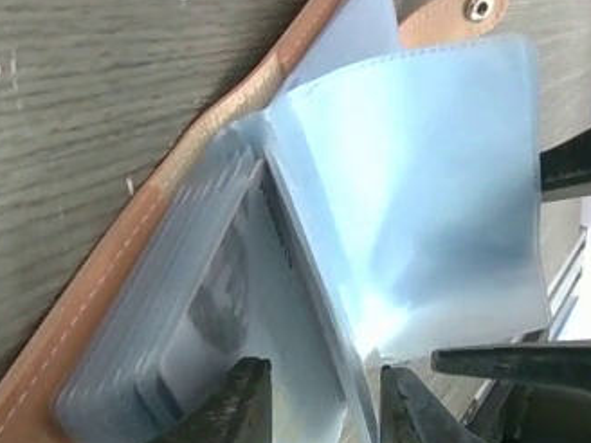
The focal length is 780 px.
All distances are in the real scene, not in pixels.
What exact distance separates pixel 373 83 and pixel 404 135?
1.5cm

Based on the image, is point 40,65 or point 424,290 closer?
point 40,65

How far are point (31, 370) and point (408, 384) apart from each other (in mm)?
59

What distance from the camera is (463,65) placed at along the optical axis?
0.560 ft

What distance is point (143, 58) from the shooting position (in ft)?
0.465

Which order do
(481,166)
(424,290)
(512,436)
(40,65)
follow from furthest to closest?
(512,436) > (424,290) > (481,166) > (40,65)

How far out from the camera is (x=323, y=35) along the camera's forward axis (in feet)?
0.604

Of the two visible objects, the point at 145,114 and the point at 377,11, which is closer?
the point at 145,114

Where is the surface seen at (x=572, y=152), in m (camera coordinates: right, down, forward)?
(0.066, -0.016, 0.184)

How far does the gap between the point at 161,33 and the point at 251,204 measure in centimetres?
3.8

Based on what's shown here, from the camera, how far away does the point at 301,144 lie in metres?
0.179

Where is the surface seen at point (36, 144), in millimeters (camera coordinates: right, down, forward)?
(-39, -12, 122)

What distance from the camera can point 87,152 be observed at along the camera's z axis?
0.132 m

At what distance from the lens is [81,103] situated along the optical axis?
130mm

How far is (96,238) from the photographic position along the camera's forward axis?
136 millimetres

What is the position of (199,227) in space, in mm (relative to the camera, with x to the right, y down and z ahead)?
(-18, 1, 147)

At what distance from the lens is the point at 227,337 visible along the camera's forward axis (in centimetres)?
15.5

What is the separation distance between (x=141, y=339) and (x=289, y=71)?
7.5 centimetres

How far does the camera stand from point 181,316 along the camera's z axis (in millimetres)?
137

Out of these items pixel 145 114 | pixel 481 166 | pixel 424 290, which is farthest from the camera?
pixel 424 290

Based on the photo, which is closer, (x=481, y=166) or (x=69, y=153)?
(x=69, y=153)

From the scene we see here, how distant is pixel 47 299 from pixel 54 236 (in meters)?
0.010
